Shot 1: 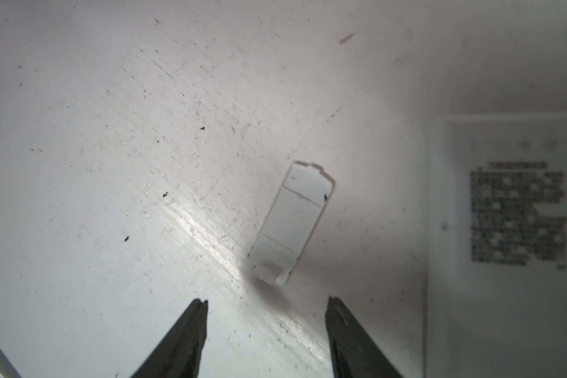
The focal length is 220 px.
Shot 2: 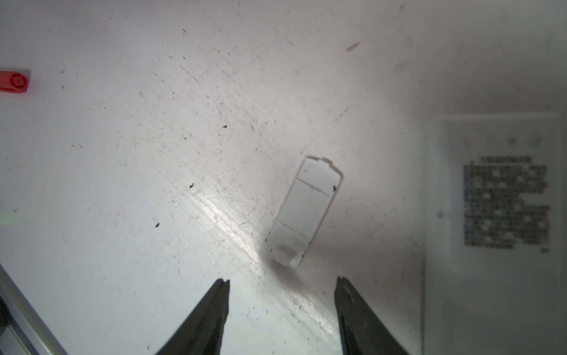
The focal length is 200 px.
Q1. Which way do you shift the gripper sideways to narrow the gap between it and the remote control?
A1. right

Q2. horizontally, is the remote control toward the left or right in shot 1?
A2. right

